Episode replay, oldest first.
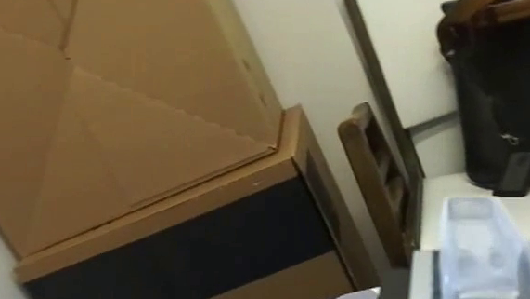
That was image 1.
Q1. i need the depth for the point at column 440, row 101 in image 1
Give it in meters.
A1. 1.33

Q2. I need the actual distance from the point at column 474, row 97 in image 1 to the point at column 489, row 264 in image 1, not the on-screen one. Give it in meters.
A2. 1.11

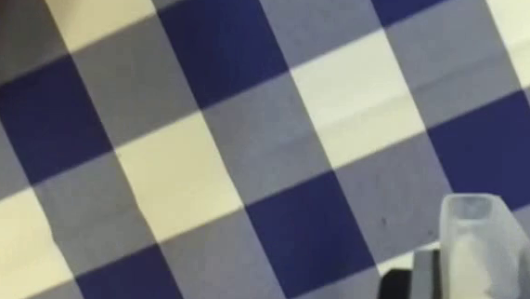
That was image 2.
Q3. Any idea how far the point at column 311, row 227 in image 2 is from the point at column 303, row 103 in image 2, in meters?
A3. 0.05

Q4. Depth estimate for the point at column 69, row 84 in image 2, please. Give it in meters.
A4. 0.31

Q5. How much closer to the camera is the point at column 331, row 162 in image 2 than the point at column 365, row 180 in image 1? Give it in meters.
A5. 0.80

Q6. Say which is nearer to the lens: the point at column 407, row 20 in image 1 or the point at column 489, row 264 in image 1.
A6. point at column 489, row 264 in image 1

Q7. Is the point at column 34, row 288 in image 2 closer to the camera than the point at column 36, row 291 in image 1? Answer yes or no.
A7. Yes.

